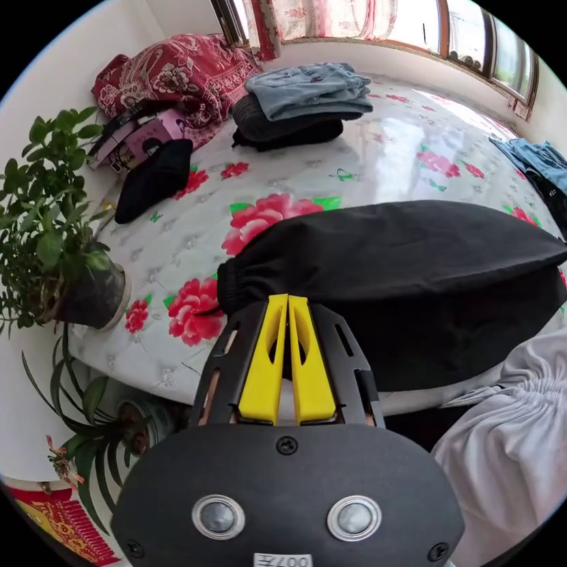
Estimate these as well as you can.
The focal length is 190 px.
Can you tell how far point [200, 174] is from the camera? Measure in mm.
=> Approximately 527 millimetres.
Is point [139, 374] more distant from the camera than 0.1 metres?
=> yes
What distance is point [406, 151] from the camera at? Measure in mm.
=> That's 437 millimetres.
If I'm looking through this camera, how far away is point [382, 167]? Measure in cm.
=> Roughly 41.0 centimetres from the viewpoint.
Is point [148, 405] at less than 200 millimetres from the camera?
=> no
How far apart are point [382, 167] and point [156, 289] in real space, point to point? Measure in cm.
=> approx 62.3 centimetres
